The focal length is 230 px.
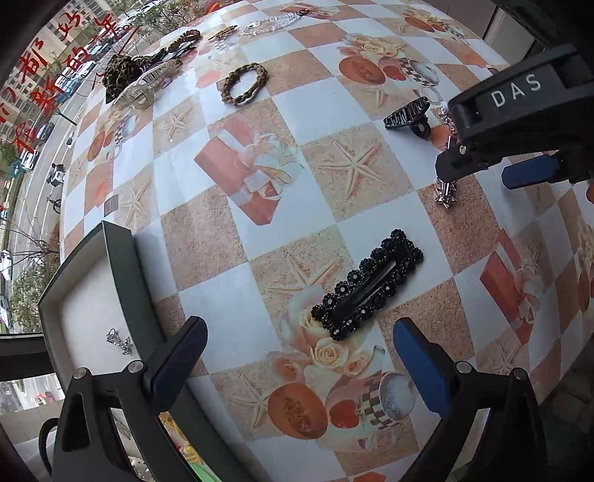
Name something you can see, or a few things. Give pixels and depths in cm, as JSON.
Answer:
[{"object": "grey jewelry tray", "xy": [123, 267], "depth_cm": 14.1}, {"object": "star clip", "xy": [446, 193], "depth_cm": 13.8}, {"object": "black beaded hair clip", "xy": [368, 286], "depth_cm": 13.8}]

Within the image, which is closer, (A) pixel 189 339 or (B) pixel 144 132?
(A) pixel 189 339

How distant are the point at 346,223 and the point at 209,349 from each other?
0.134 meters

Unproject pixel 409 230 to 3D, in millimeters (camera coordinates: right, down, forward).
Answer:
(76, -16, 145)

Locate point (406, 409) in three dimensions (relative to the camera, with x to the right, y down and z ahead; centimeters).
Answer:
(8.0, 11.6, 12.8)

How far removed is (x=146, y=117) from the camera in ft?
0.642

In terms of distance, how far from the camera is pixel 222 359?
0.149 meters

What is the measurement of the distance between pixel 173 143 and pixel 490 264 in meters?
0.301

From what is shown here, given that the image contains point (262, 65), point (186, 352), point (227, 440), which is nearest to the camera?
point (186, 352)

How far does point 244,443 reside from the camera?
0.137 m

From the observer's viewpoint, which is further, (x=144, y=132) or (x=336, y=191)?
(x=144, y=132)

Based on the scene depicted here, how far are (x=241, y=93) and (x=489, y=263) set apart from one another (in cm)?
26.8

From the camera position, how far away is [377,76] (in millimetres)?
165

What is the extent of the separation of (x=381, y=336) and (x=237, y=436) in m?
0.141

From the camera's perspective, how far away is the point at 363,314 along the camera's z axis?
0.136m

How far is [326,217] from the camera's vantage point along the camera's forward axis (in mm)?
153

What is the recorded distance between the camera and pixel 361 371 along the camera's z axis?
0.137 metres

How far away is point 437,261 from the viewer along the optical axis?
140 mm
